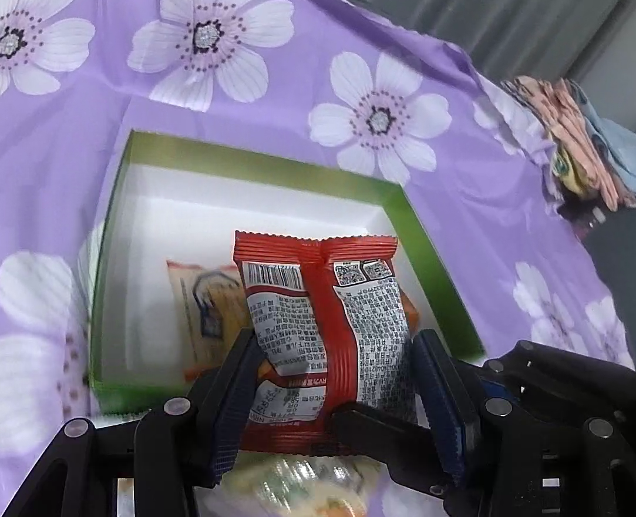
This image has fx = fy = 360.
**Roughly how much farther back than point (345, 375) is point (29, 207)?**
12.0 centimeters

**Would point (294, 252) be more than 5 centimeters from the camera in this shot?**
yes

**What's the z-distance of point (562, 92) from the camera?**
63.9 centimeters

**Give me the direct distance from point (182, 103) to point (345, 375).**
47.1 centimeters

**Which is further off, point (339, 178) or point (182, 103)?**
point (182, 103)

**Depth of point (511, 274) from the viewer?**
49.4 centimeters

**what is distance between point (511, 274) and point (29, 207)**
59.9 centimeters

